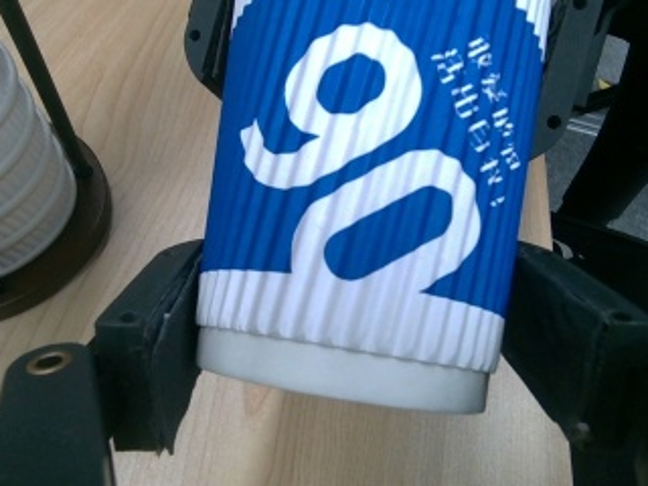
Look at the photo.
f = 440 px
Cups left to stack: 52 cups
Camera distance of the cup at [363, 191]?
The camera is 6.2 cm from the cup at [363, 191].
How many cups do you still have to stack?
I still have 52 cups to stack.
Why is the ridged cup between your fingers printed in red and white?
The ridged cup is actually printed in blue and white, not red and white.
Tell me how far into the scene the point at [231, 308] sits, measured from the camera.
Somewhere near 6.8 cm.
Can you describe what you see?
A blue and white ridged paper cup with large lettering sits between the black gripper fingers above a light wooden table, with a stack of white ribbed items on a dark round base to the left.
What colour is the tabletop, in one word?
Tan
